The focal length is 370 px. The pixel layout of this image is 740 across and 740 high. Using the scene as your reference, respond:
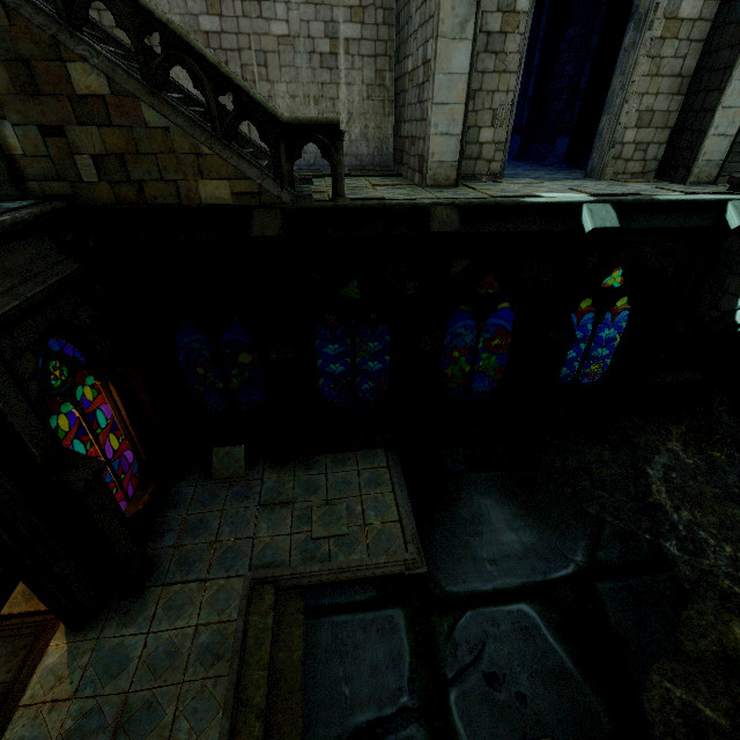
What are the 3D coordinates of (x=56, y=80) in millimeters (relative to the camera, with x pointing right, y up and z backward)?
(-4544, 4192, -5355)

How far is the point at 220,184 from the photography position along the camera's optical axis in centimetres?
632

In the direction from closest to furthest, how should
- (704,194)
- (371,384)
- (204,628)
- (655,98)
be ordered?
1. (204,628)
2. (704,194)
3. (655,98)
4. (371,384)

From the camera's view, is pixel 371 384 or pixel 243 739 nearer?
pixel 243 739

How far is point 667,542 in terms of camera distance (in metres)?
8.15

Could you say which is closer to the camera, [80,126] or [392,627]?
[80,126]

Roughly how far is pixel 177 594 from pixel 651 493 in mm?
10539

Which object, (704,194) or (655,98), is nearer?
(704,194)

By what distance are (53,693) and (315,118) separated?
32.6 ft

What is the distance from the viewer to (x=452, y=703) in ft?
19.3

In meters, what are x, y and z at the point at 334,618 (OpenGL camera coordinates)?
(-0.66, -4.63, -6.91)

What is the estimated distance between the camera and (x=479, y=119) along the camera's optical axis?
8.73 meters

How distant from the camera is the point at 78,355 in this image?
22.5ft

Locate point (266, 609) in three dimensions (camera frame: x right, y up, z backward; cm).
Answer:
(-191, -443, -682)

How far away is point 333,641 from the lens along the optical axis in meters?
6.60

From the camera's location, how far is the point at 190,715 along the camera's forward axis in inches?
218

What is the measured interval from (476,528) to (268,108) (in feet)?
30.0

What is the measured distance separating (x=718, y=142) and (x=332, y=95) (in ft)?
31.8

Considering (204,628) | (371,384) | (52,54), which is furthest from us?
(371,384)

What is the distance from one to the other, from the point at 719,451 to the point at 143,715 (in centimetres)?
1354

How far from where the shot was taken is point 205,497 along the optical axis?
881 centimetres

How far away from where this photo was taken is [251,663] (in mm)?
6133

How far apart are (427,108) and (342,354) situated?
15167mm
